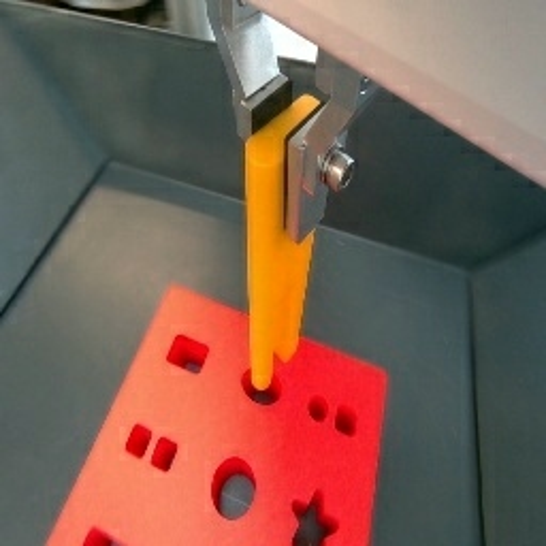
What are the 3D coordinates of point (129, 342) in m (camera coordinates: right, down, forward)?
(-0.156, 0.059, 0.376)

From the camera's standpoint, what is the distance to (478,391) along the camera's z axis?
13.70 inches

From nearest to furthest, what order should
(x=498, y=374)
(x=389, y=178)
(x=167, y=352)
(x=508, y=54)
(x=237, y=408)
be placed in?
1. (x=508, y=54)
2. (x=237, y=408)
3. (x=167, y=352)
4. (x=498, y=374)
5. (x=389, y=178)

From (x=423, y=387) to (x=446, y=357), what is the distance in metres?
0.043

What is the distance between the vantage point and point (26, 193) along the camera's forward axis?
424mm

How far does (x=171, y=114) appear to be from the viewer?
43.7 centimetres

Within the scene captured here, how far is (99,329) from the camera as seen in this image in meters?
0.383

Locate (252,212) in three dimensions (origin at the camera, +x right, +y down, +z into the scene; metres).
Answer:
(-0.006, -0.019, 0.140)

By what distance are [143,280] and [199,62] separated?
0.208 metres

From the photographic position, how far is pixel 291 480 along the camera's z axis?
0.270m

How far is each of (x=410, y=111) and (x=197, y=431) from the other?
1.080ft

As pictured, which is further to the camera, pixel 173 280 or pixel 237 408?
pixel 173 280

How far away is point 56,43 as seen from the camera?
1.410ft

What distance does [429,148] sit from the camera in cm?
37.2

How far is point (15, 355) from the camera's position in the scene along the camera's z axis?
367 mm

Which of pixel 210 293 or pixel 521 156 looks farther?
pixel 210 293

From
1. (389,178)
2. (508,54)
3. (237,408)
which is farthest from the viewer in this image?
(389,178)

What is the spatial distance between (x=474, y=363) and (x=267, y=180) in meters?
0.352

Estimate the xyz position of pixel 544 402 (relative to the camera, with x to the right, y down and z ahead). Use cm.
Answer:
(25.2, 8.8, 29.9)

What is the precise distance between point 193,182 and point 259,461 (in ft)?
1.051

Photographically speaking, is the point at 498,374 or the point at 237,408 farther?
the point at 498,374

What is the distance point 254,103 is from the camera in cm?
12.2
